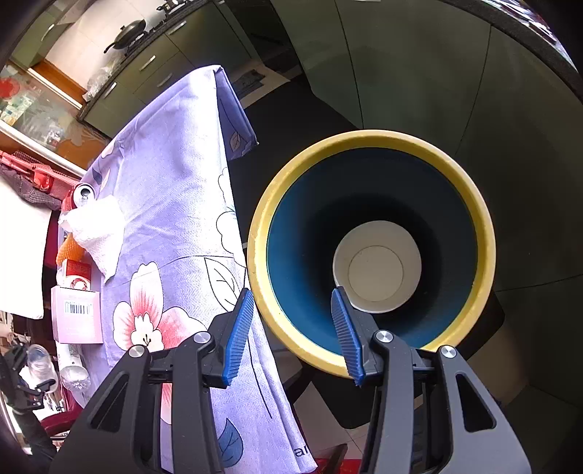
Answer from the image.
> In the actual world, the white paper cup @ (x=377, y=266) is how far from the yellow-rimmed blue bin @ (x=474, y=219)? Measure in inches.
7
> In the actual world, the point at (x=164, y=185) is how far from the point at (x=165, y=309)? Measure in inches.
5
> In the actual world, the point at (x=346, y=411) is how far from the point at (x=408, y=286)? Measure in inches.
28
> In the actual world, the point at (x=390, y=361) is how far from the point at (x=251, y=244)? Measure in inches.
7
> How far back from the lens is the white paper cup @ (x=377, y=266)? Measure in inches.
12
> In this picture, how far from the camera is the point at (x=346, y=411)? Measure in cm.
66
